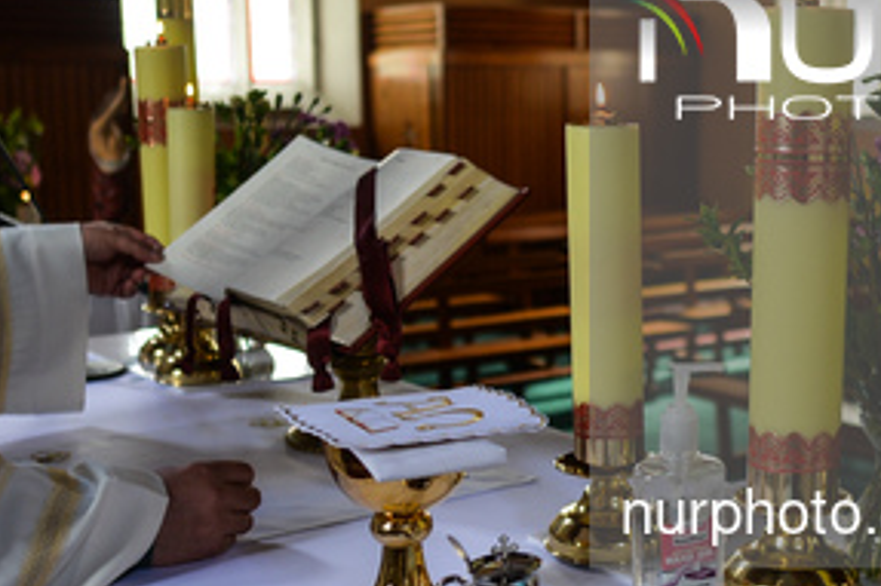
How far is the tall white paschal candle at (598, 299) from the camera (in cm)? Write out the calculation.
Endpoints: (601, 83), (610, 465)
Physical span ≈ 36.1 cm
Span in pixels = √((610 − 601)² + (465 − 83)²) = 382 px
Focal length ≈ 1350 px
Depth = focal length × physical span / span in pixels = 1350 × 36.1 / 382 = 127.6 cm
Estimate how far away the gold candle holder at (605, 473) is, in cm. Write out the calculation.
Endpoints: (609, 406), (585, 568)
Physical span ≈ 16.0 cm
Span in pixels = √((609 − 585)² + (568 − 406)²) = 164 px
Depth = focal length × physical span / span in pixels = 1350 × 16.0 / 164 = 131.7 cm
